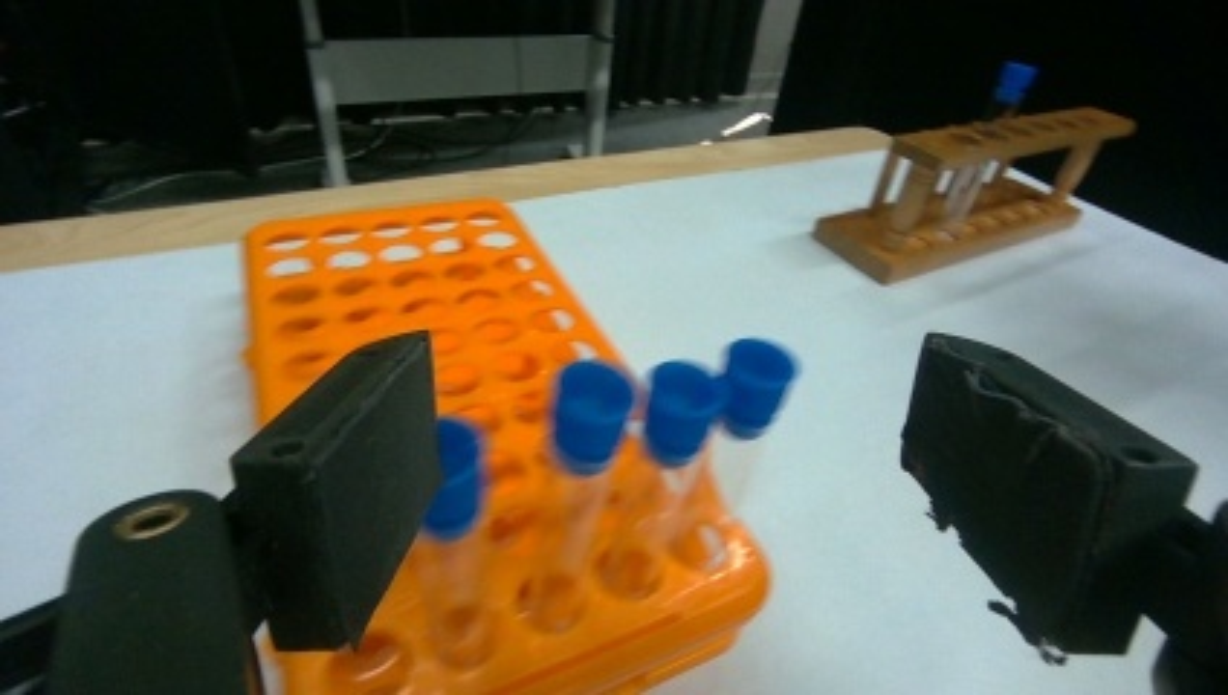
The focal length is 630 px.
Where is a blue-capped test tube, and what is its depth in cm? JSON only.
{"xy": [595, 398], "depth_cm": 11.9}
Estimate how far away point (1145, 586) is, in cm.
6.6
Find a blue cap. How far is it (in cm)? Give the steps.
Pixel: (684, 389)
Edges: (686, 363), (686, 461)
Size in pixels = 461 - 363 = 98 px
Real size ≈ 2.1 cm
Depth = focal length * real size / size in pixels = 630 * 2.1 / 98 = 13.5 cm
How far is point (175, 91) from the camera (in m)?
1.439
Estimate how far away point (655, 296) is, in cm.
36.5
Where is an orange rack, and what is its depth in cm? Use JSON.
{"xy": [360, 276], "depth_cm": 26.6}
